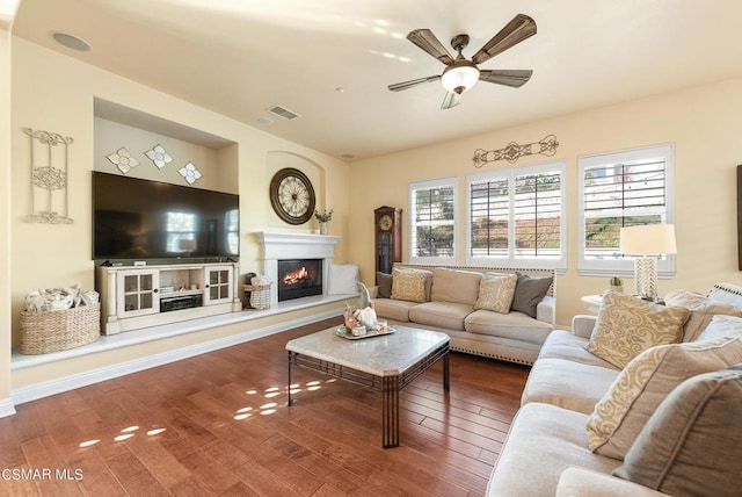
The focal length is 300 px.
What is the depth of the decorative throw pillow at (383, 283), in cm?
409.8
